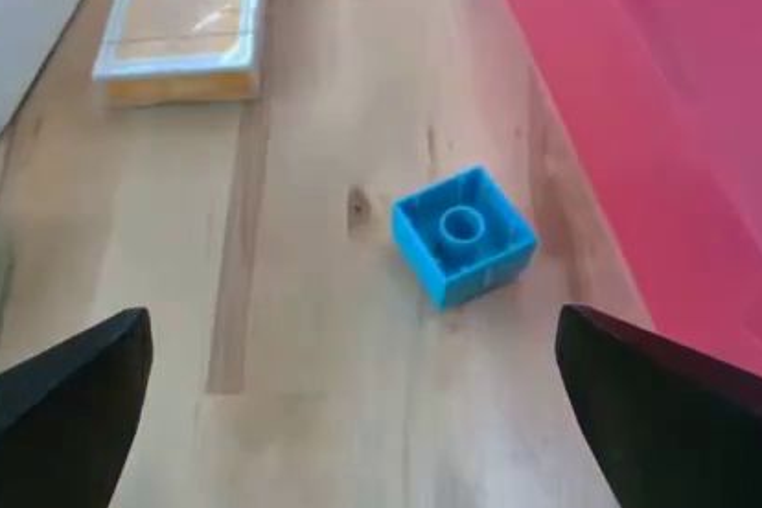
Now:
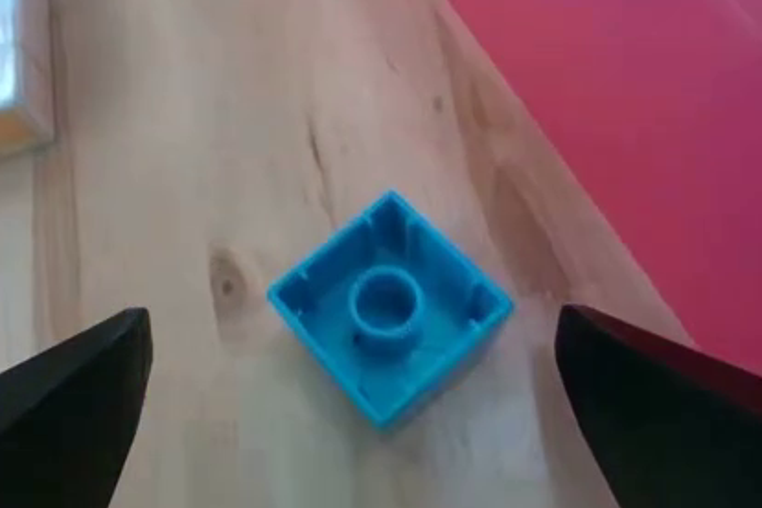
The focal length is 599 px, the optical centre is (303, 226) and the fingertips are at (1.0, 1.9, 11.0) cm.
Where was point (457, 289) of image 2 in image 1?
[505, 230]
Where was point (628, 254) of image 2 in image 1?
[618, 245]
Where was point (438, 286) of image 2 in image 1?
[494, 228]
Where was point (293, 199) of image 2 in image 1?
[411, 166]
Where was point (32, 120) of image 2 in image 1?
[252, 82]
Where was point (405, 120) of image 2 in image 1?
[495, 136]
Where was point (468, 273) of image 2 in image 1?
[514, 218]
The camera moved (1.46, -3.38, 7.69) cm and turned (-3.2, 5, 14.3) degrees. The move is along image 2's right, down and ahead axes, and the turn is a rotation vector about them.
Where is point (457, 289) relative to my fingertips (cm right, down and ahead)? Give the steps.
Match in image 1: (505, 230)
Lens distortion: small
Corrected for the turn = (505, 230) rotated by (3.2, -5, -14.3) degrees = (440, 155)
Disparity in y = 155 - 289 = -134 px
Pixels from centre = 155 - 226 = -71 px
Depth = (focal length · move down - pixels from centre · move ahead) / disparity = (599 · (-3.38) - (-71) · 7.69) / (-134) = (-2024.62 - (-545.99)) / (-134) = -1478.63 / (-134) = 11.0 cm
Right of the camera = (x - centre x) · depth / focal length = (457 - 303) · 11.0 / 599 = 2.8 cm
Down from the camera = (y - centre y) · depth / focal length = (289 - 226) · 11.0 / 599 = 1.2 cm
Offset = (right, down, depth) - fingertips = (2.8, 1.2, 11.0) - (1.0, 1.9, 11.0) = (1.8, -0.7, 0.0) cm
Between the fingers? yes
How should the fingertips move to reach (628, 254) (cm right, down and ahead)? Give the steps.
Match in image 1: (618, 245)
Lens distortion: small
Corrected for the turn = (618, 245) rotated by (3.2, -5, -14.3) degrees = (547, 143)
Disparity in y = 143 - 254 = -111 px
Pixels from centre = 143 - 226 = -83 px
Depth = (focal length · move down - pixels from centre · move ahead) / disparity = (599 · (-3.38) - (-83) · 7.69) / (-111) = (-2024.62 - (-638.27)) / (-111) = -1386.35 / (-111) = 12.5 cm
Right of the camera = (x - centre x) · depth / focal length = (628 - 303) · 12.5 / 599 = 6.8 cm
Down from the camera = (y - centre y) · depth / focal length = (254 - 226) · 12.5 / 599 = 0.6 cm
Offset = (right, down, depth) - fingertips = (6.8, 0.6, 12.5) - (1.0, 1.9, 11.0) = (5.8, -1.3, 1.5) cm
Between the fingers? no
